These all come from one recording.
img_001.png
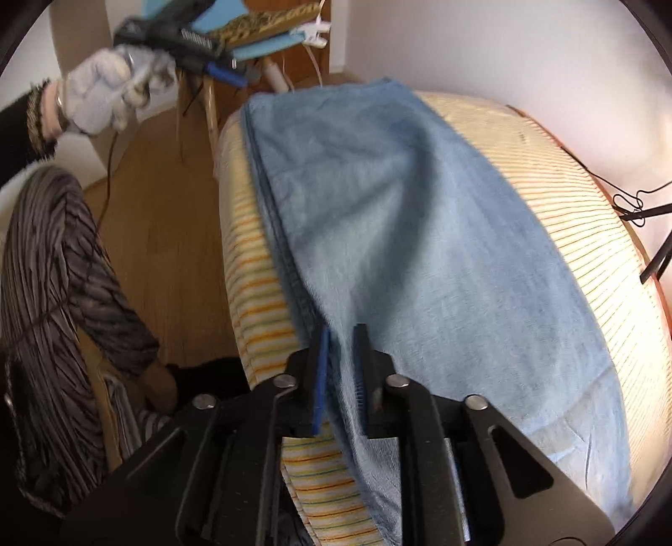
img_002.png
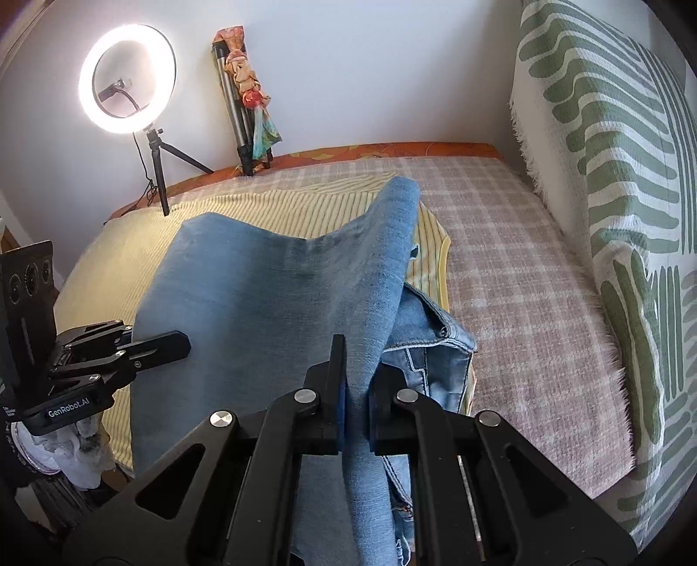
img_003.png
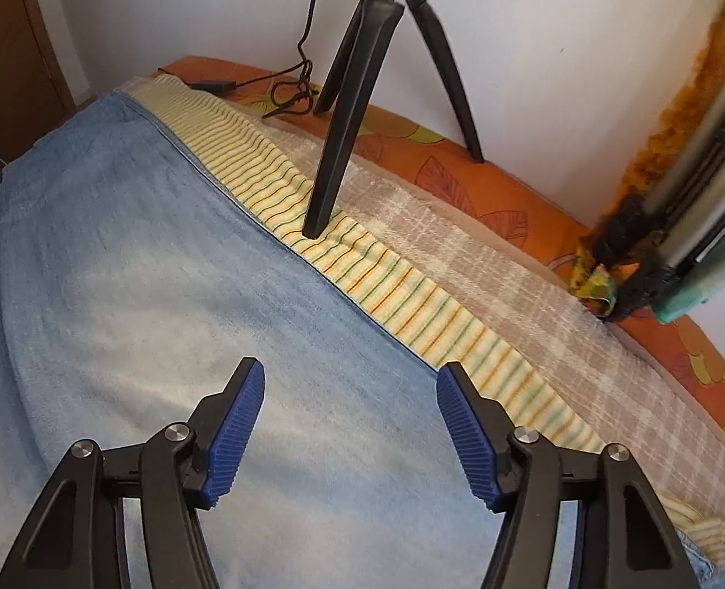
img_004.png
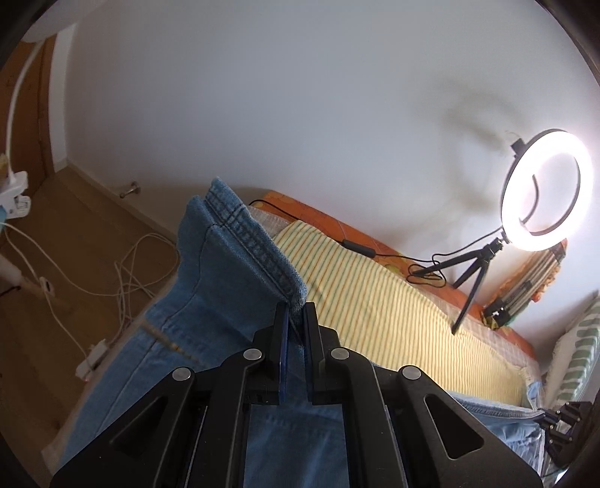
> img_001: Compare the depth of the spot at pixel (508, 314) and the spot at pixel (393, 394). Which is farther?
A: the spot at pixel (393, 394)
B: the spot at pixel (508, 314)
B
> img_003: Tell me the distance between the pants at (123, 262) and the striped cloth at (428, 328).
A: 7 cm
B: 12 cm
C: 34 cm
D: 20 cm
D
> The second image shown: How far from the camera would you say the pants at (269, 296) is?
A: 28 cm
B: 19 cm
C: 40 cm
B
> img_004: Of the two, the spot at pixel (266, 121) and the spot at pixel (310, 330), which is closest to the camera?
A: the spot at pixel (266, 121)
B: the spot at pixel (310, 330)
B
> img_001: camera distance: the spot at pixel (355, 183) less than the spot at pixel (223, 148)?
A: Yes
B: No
A
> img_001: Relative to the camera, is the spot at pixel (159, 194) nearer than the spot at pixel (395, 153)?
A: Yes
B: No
B
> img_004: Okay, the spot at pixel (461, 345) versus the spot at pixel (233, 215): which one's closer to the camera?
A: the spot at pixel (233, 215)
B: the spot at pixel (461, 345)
A
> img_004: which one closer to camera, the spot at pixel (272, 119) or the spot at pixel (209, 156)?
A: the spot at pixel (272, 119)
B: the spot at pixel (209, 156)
A
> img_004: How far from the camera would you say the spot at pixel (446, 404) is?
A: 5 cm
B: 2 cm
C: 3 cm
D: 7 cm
A
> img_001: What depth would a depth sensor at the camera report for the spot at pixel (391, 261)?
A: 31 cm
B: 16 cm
B
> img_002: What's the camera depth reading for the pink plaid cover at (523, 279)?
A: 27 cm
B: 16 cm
A
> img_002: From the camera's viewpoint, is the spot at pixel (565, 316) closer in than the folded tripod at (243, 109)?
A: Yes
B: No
A
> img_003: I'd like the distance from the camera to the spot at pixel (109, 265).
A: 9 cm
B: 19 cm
B
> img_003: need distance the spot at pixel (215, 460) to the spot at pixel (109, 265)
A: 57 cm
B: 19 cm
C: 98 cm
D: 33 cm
B
